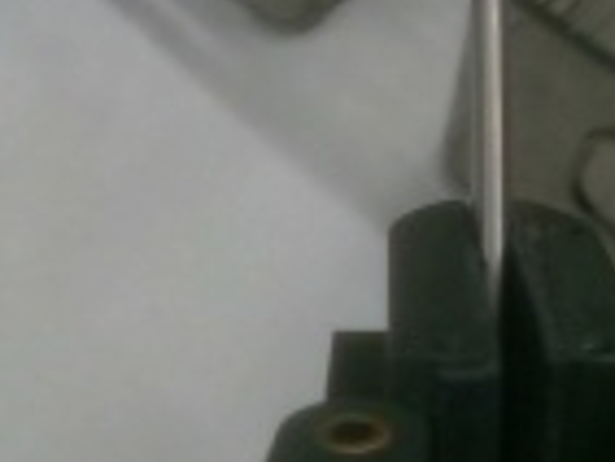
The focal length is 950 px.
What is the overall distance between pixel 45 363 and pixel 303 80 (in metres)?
0.091

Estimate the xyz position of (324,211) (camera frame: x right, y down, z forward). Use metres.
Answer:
(0.005, -0.005, 0.225)

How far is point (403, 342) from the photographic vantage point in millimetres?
79

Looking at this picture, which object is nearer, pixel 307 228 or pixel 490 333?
pixel 490 333

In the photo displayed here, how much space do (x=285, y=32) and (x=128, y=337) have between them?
0.087 meters

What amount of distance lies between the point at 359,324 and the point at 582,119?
7.3cm

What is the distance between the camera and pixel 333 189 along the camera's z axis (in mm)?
228

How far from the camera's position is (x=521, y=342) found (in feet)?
0.272

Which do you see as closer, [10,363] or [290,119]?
[10,363]

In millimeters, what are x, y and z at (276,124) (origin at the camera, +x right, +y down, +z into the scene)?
(-7, -26, 235)

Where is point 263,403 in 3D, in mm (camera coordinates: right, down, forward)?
(-9, 37, 209)

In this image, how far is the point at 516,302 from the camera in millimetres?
86

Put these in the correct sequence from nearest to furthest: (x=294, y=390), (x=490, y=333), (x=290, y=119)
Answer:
1. (x=490, y=333)
2. (x=294, y=390)
3. (x=290, y=119)

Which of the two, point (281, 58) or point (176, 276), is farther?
point (281, 58)

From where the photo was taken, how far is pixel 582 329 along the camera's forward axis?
7.7 centimetres

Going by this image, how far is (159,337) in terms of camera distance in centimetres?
21.4

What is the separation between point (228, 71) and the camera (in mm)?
240

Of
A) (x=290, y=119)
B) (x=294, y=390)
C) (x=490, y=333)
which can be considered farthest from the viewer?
(x=290, y=119)

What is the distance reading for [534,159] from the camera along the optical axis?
19.2 centimetres

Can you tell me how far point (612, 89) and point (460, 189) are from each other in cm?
7.5

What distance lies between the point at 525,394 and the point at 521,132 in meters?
0.116

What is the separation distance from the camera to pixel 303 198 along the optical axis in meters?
0.227
